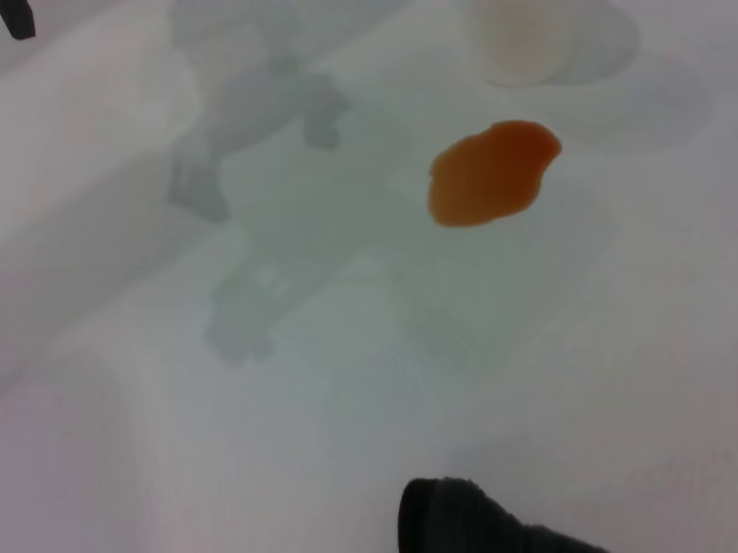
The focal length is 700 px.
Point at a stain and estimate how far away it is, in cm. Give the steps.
Position in the image: (488, 175)
Opposite edges: (429, 194), (561, 150)
Apparent size = sqrt((561 - 429)^2 + (194 - 150)^2) = 139 px
Physical size: about 6.9 cm
Distance from the camera = focal length * physical size / apparent size = 700 * 6.9 / 139 = 34.7 cm
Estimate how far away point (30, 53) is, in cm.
46.8
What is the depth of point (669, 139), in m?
0.34
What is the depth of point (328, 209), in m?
0.34
